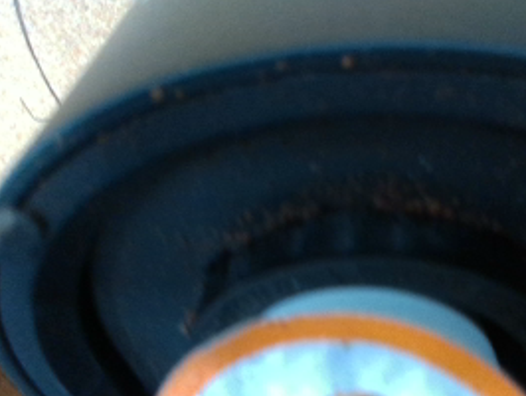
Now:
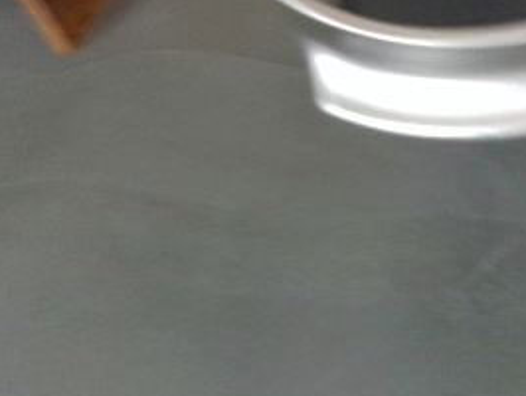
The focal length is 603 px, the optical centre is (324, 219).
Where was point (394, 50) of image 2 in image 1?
out of view
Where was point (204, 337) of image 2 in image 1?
out of view
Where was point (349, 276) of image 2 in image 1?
out of view
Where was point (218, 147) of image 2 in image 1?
out of view
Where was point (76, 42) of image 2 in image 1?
out of view
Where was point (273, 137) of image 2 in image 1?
out of view
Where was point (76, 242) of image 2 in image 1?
out of view
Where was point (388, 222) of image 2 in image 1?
out of view
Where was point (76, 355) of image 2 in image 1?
out of view
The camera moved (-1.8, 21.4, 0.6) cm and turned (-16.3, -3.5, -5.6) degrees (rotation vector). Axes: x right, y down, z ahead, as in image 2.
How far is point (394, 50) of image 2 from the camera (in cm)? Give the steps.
In image 1: out of view, so can't triangulate
Depth by eye ≈ 10.6 cm
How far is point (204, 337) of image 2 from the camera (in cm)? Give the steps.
In image 1: out of view, so can't triangulate
Depth by eye ≈ 33.2 cm
